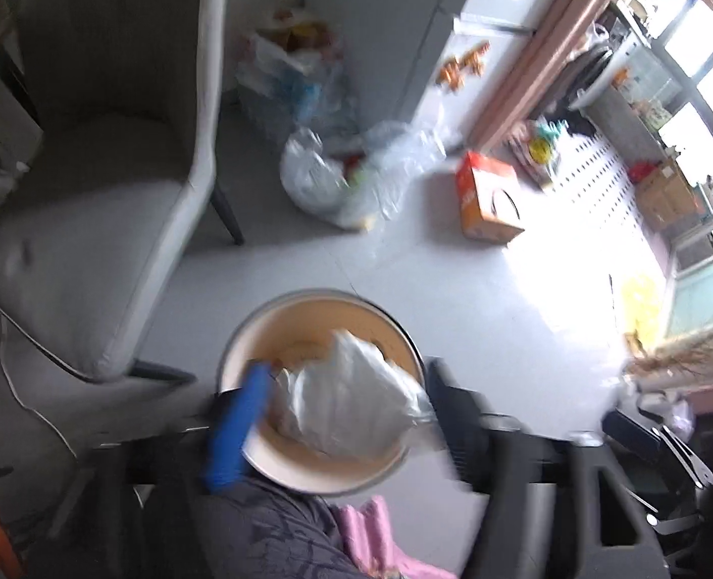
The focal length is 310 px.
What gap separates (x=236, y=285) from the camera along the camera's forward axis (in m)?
0.753

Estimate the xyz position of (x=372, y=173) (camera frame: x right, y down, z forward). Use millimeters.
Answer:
(39, -271, 692)

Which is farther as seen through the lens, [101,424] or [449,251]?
[449,251]

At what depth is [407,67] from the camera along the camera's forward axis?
0.588m

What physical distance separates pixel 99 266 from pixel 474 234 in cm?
97.3

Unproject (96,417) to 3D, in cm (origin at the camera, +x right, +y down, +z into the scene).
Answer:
(-69.4, 35.1, 56.0)

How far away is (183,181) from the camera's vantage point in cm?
34.6

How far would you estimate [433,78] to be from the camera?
570 millimetres

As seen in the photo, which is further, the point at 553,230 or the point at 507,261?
the point at 553,230

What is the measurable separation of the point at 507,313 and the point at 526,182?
2.017ft

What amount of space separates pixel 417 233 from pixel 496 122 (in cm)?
52.2

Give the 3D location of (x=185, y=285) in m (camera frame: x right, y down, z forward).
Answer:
(-0.444, -0.010, 0.721)

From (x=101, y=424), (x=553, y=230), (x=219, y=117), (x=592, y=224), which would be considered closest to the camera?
(x=101, y=424)

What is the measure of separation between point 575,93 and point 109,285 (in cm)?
184.4

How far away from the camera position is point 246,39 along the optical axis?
599 mm

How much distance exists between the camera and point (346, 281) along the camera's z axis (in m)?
0.820

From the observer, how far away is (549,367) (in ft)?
2.897

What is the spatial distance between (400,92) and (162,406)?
3.224 feet

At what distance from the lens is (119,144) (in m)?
0.343

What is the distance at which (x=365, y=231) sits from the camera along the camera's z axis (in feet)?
2.875

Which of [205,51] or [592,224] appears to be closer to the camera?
[205,51]

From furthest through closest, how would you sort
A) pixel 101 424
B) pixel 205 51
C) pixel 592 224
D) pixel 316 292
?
pixel 592 224
pixel 101 424
pixel 316 292
pixel 205 51

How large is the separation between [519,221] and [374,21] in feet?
2.408
